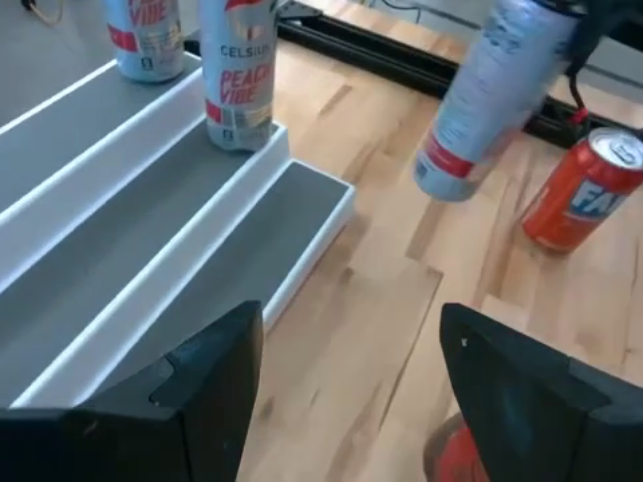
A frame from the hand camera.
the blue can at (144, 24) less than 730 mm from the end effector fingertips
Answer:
yes
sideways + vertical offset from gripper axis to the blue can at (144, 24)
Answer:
140 mm left; 102 mm up
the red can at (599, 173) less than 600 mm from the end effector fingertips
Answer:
yes
